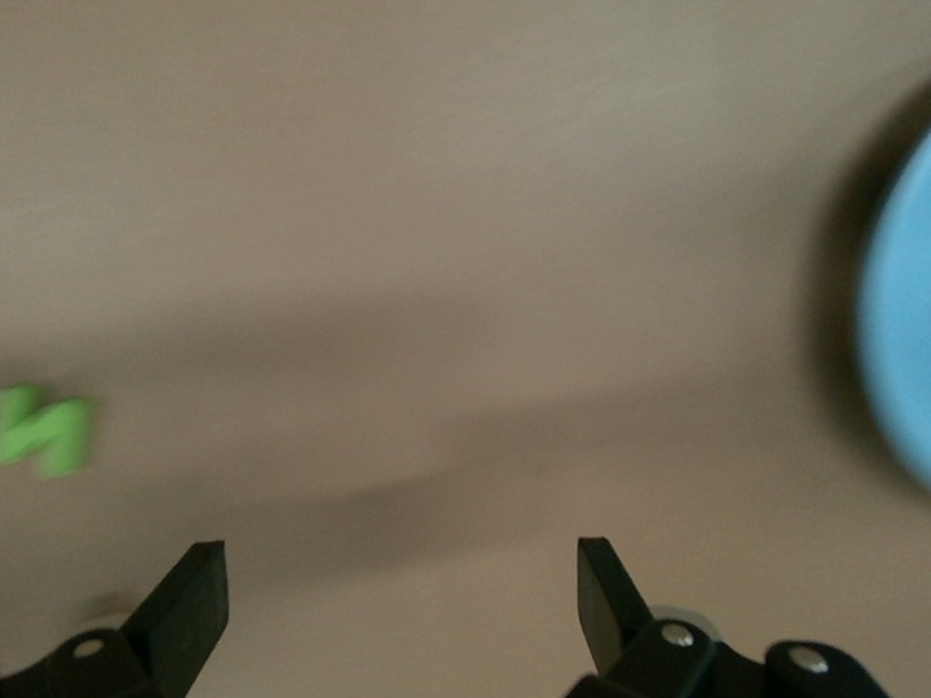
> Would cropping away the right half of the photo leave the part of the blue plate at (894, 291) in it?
no
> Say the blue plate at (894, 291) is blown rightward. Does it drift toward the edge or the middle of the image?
the edge
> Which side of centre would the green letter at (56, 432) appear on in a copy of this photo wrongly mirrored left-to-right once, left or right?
right
